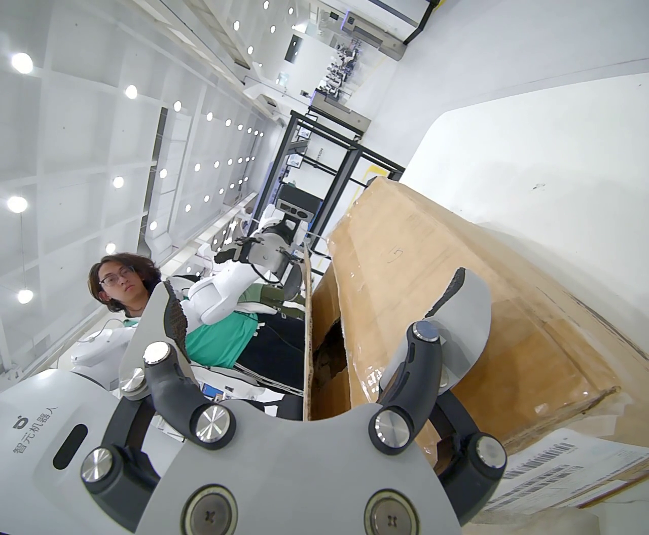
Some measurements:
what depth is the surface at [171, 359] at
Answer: That's 76 millimeters.
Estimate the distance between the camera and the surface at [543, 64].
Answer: 1091 millimeters or so.
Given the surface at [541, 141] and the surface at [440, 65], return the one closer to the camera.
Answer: That's the surface at [541, 141].
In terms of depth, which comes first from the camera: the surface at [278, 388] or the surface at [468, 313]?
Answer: It's the surface at [468, 313].
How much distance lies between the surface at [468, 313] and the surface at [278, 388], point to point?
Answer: Estimated: 1085 millimeters.
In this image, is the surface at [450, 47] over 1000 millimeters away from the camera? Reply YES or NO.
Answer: YES
